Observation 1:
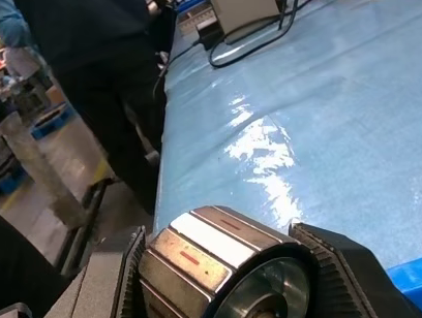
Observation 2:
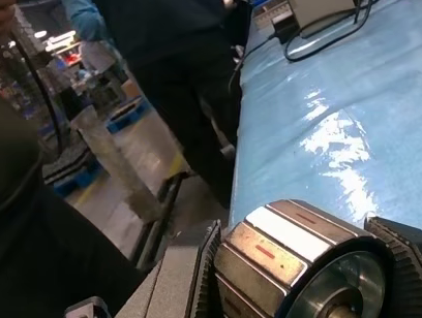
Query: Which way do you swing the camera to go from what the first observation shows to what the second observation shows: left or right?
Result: left
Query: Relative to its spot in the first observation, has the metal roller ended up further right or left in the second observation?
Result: right
